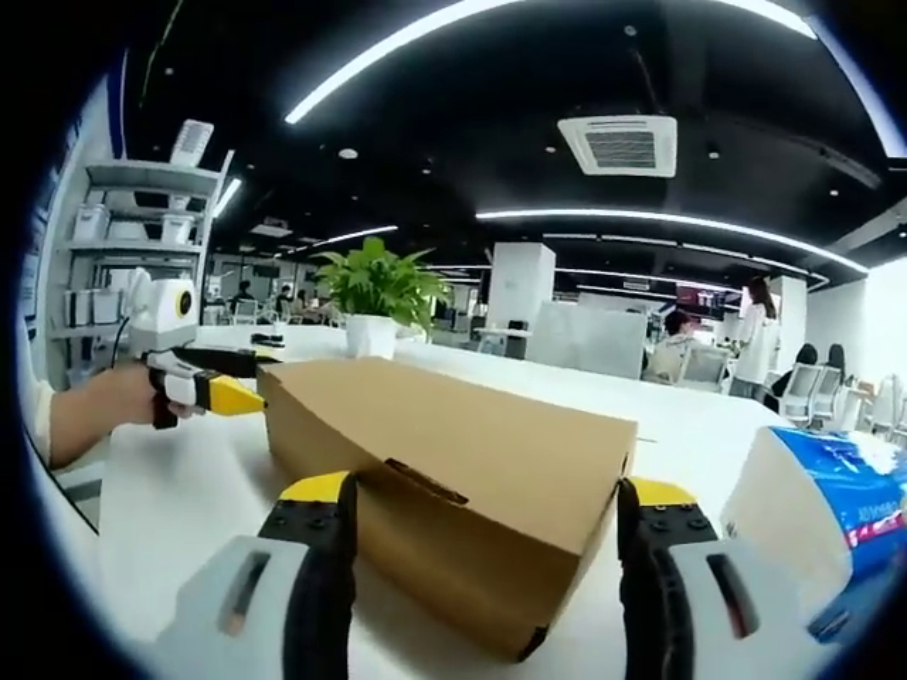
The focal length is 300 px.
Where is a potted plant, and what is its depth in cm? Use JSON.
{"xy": [383, 289], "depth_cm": 72.1}
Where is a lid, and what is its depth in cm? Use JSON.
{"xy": [536, 466], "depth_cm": 11.6}
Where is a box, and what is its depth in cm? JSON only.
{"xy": [486, 485], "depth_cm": 9.9}
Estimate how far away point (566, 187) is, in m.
3.214
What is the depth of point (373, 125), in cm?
222.4
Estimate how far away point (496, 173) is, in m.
3.137
